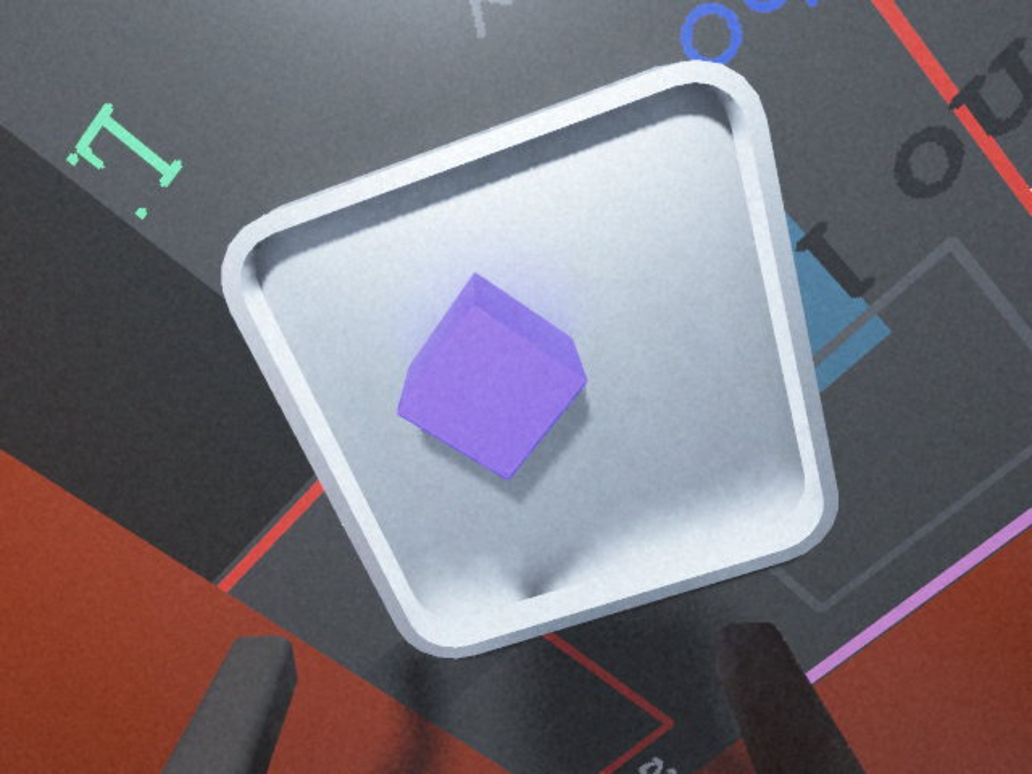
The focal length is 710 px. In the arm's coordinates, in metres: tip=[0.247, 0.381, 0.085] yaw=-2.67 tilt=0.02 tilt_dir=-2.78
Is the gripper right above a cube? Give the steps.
Cube: at (492, 378)
Going straight down, the gripper lands at: (498, 439)
Error right in the image ≈ -0.001 m
Error up in the image ≈ 0.017 m
Image right, in the arm's axes = (cos(yaw), sin(yaw)) = (cos(-2.67), sin(-2.67)) = (-0.891, -0.454)
Image up, in the arm's axes = (-sin(yaw), cos(yaw)) = (0.454, -0.891)
Move = error right × image right + error up × image up = -0.001 × (-0.891, -0.454) + 0.017 × (0.454, -0.891) = (0.009, -0.015) m
Goal = tip + move = (0.247, 0.381) + (0.009, -0.015) = (0.256, 0.366) m
Length of the move = √(0.009² + (-0.015)²) = 0.017 m
Lined up (within 0.02 m)? 0.017 < 0.02, so yes
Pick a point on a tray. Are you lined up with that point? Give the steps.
Tray: at (649, 323)
Going straight down, the gripper lands at: (498, 439)
Error right in the image ≈ 0.046 m
Error up in the image ≈ 0.019 m
Image right, in the arm's axes = (cos(yaw), sin(yaw)) = (cos(-2.67), sin(-2.67)) = (-0.891, -0.454)
Image up, in the arm's axes = (-sin(yaw), cos(yaw)) = (0.454, -0.891)
Move = error right × image right + error up × image up = 0.046 × (-0.891, -0.454) + 0.019 × (0.454, -0.891) = (-0.032, -0.038) m
Goal = tip + move = (0.247, 0.381) + (-0.032, -0.038) = (0.215, 0.343) m
Length of the move = √((-0.032)² + (-0.038)²) = 0.050 m
Lined up (within 0.02 m)? 0.050 ≥ 0.02, so no
